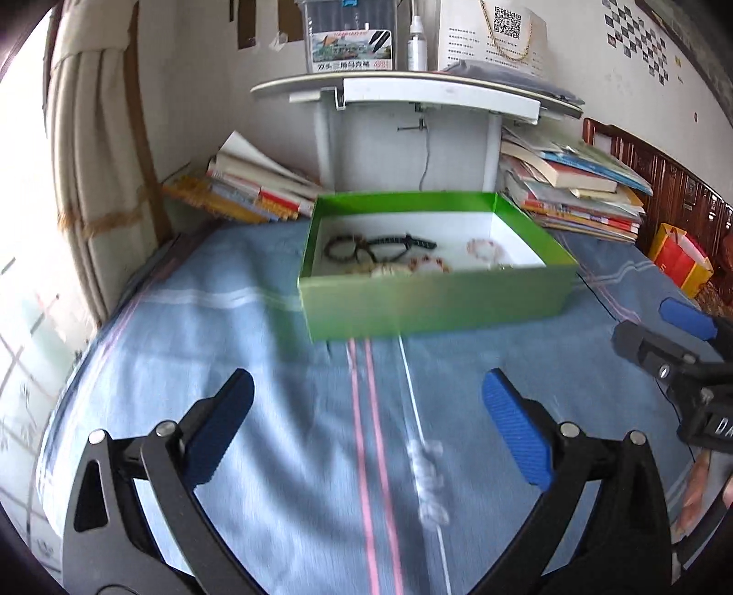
- Estimate depth: the surface at <393, 269>. Report lengths in cm. A rough figure will do. Digits only.
= 32
- I'm trying to figure out how much farther back the surface at <588, 352> is than the surface at <209, 415>. Any idea? Report lengths in cm. A rough figure will do. Digits only.
= 15
- 9.7 cm — is the surface at <511, 366> closer than that to the camera?
= No.
- Camera-to-surface at <277, 327> range? Report lengths in cm. A rough figure will do. Digits only.
= 27
- What's the z-distance of the surface at <174, 400> from the camera? Report lengths in cm. A rough figure will do. Digits only.
= 20
- Camera distance of the surface at <514, 370>? Report lengths in cm. A rough figure will do. Digits only.
= 22
